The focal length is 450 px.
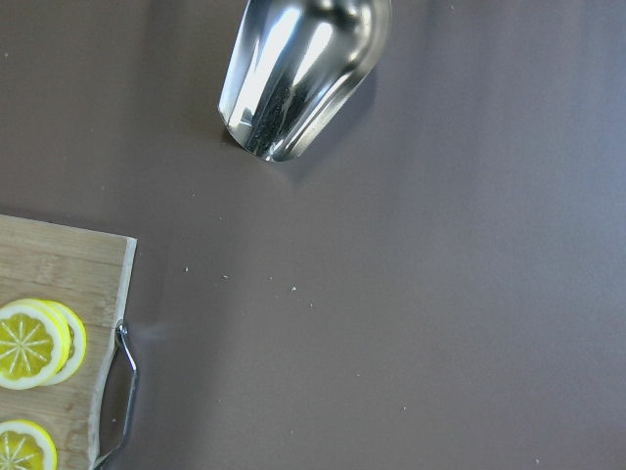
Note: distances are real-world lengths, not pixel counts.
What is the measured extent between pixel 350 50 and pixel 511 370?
267 millimetres

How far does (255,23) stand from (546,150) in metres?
0.237

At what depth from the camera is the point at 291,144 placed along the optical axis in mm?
335

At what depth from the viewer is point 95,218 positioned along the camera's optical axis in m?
0.338

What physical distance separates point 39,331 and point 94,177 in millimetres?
115

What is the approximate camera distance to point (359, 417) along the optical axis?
0.340m

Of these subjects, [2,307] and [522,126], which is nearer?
[2,307]

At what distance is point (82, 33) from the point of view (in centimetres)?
34.1

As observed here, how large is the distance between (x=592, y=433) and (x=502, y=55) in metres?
0.299

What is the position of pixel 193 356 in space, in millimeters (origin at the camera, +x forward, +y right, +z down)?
(338, -90, 92)

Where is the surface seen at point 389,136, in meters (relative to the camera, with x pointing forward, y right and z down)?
(0.345, 0.058, -0.074)

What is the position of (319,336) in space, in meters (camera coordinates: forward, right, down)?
(0.341, 0.004, 0.077)

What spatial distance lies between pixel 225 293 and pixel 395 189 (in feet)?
0.495

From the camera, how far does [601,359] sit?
1.136 feet

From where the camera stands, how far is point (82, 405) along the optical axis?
31.9 cm

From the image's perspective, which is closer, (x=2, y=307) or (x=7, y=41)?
(x=2, y=307)

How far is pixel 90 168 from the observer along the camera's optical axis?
338mm

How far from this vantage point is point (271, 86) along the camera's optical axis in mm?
322

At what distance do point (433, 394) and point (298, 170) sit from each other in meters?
0.197

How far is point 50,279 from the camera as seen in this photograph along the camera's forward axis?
320 millimetres
